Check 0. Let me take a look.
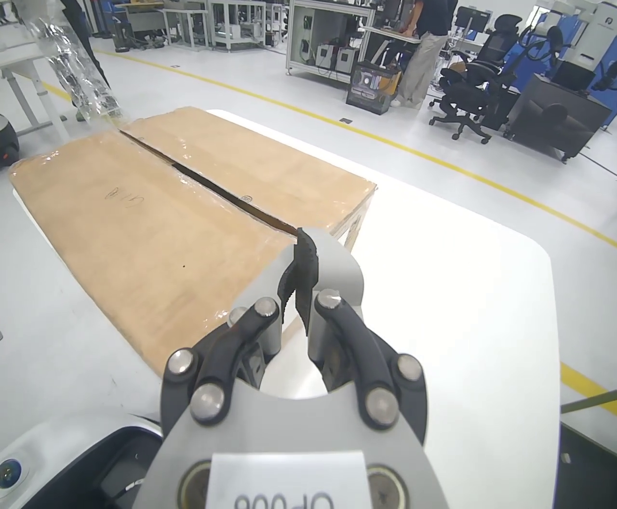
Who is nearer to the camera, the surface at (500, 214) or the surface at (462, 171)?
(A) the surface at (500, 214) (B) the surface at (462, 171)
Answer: A
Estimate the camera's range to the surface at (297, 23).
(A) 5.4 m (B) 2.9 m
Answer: B
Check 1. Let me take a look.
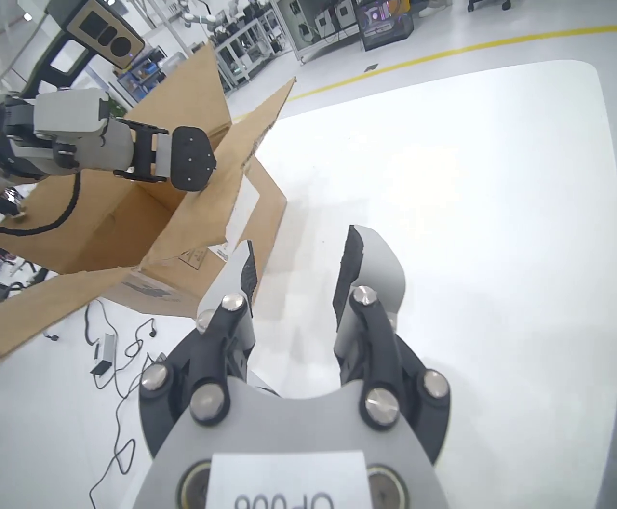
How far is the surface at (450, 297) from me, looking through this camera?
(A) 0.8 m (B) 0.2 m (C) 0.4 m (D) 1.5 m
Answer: B
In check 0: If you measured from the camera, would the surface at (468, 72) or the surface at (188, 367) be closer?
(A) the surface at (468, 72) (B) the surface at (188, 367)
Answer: B
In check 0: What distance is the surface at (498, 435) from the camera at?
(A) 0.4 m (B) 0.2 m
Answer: B
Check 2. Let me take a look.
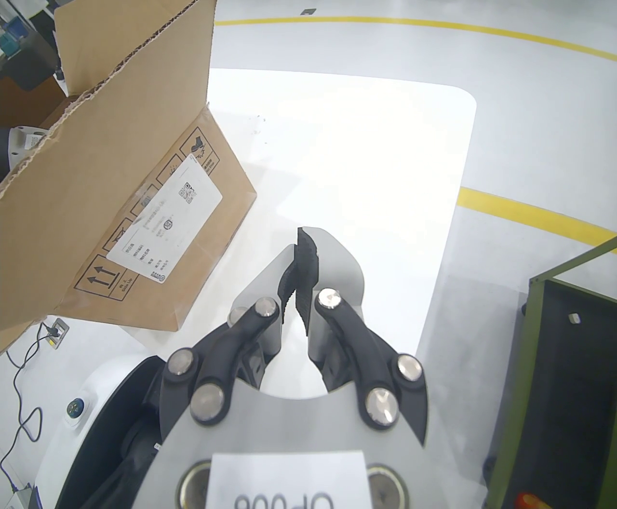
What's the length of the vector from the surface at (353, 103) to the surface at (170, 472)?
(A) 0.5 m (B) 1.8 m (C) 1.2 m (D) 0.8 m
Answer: A
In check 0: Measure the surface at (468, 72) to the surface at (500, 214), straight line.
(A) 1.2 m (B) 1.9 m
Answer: B
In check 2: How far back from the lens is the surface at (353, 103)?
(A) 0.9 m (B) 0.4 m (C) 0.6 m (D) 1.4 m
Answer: B
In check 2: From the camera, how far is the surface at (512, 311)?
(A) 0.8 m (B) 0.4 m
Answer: A
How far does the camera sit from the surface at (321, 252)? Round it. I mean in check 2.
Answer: 0.1 m
